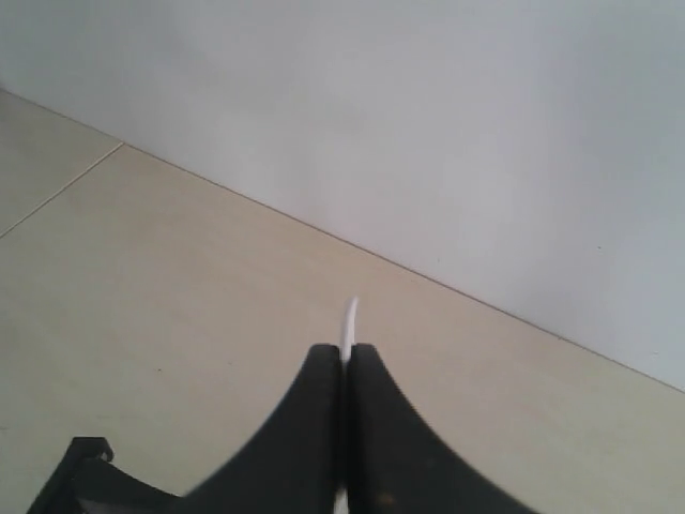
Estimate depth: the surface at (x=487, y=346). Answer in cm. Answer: Depth: 62.2 cm.
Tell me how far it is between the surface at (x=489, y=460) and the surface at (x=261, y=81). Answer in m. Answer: I get 0.472 m.
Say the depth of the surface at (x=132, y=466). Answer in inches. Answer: Its depth is about 22.3 in.
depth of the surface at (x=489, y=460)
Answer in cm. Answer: That's 54.2 cm.
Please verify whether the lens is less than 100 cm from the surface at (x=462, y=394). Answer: Yes
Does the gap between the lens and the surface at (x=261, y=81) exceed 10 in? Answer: Yes
